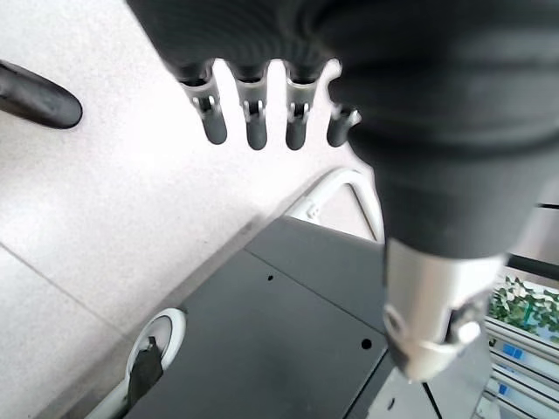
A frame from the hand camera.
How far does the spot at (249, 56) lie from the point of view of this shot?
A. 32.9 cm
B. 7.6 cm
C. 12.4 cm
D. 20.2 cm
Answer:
B
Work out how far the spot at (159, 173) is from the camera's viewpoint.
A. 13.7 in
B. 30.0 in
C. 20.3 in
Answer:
C
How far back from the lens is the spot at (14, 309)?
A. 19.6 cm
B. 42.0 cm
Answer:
B
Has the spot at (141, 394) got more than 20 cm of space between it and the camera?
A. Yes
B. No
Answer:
A
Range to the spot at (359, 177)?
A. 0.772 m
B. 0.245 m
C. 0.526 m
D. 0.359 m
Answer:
A
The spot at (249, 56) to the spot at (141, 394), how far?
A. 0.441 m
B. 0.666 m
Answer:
A
